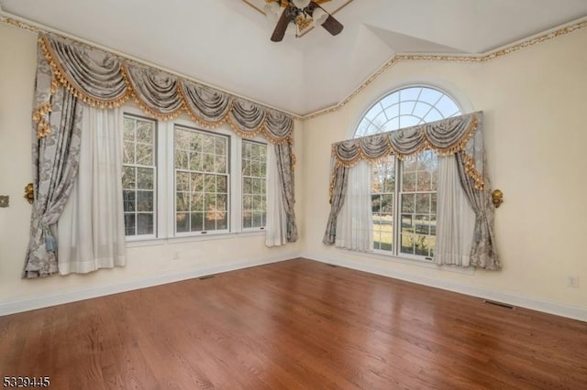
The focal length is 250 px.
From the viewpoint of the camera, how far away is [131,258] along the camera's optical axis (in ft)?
11.4

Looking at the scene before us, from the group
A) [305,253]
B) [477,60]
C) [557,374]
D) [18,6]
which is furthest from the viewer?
[305,253]

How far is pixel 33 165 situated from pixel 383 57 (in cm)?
511

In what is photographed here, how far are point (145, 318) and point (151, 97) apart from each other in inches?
113

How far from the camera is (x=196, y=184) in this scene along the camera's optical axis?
164 inches

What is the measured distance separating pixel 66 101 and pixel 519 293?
5958 millimetres

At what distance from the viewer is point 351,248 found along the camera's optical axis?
4734mm

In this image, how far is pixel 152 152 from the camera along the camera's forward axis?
147 inches

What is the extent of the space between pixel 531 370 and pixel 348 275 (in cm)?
259

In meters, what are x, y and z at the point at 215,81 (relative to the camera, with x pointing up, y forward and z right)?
(1.94, 4.20, -1.31)

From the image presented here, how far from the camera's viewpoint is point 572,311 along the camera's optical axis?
9.00 ft

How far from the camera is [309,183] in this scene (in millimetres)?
5688

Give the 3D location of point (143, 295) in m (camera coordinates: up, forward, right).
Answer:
(-1.34, 3.29, -1.99)

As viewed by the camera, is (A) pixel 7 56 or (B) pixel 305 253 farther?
(B) pixel 305 253

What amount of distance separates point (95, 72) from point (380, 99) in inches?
168

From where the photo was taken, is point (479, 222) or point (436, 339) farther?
point (479, 222)

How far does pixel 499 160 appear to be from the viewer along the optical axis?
3.23 meters

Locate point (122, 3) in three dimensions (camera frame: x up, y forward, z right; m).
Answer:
(2.29, 2.95, -2.04)

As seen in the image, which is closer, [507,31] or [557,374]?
[557,374]

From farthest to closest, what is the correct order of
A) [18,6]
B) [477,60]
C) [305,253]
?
[305,253]
[477,60]
[18,6]

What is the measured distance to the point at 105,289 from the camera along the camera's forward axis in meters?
3.25

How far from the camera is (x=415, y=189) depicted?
4023 mm

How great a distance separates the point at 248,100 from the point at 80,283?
381 centimetres
